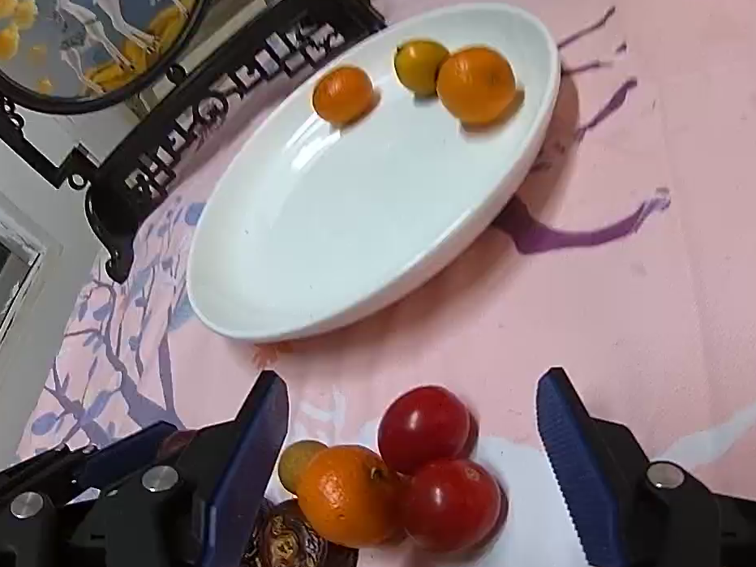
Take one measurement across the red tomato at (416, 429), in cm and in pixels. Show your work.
Real size ~ 3.2 cm
Edges: (378, 444), (467, 410)
Size in the image = sqrt((467 - 378)**2 + (444 - 410)**2) = 95 px
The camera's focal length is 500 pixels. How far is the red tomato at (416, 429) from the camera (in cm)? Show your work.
Distance from the camera = focal length * real size / size in the image = 500 * 3.2 / 95 = 16.8 cm
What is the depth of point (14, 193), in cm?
104.2
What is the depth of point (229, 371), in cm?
26.7
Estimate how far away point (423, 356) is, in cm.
20.1
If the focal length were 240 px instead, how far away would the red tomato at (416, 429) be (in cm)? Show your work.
Distance from the camera = focal length * real size / size in the image = 240 * 3.2 / 95 = 8.1 cm
